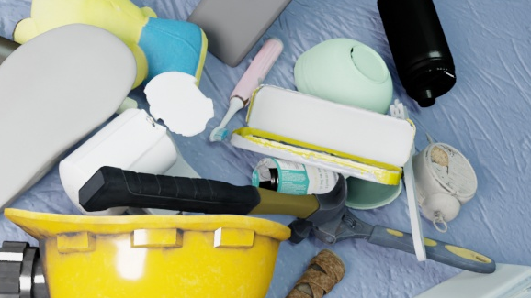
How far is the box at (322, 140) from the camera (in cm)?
101.8
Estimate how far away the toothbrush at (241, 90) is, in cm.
107.6
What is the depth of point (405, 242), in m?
1.045
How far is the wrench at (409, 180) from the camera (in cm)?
110.0
